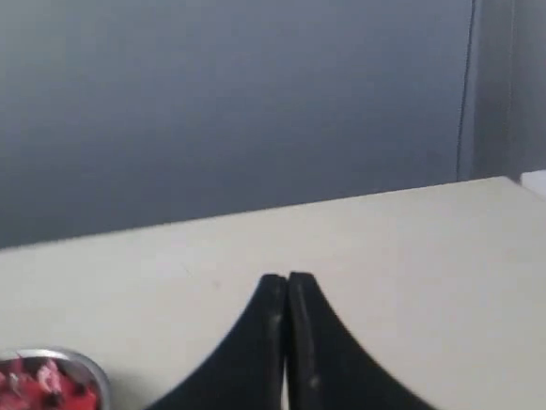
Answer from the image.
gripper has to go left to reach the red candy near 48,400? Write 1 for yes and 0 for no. 1
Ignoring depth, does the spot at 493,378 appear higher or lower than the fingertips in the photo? Lower
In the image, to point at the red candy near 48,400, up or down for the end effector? Down
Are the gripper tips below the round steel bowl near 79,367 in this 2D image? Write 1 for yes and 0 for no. 0
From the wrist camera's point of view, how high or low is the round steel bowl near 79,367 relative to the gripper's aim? Down: 21.3 cm
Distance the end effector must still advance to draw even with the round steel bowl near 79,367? 21.6 cm
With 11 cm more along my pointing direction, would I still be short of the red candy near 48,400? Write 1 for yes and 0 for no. 1
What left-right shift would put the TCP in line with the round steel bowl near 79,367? Left: 17.5 cm
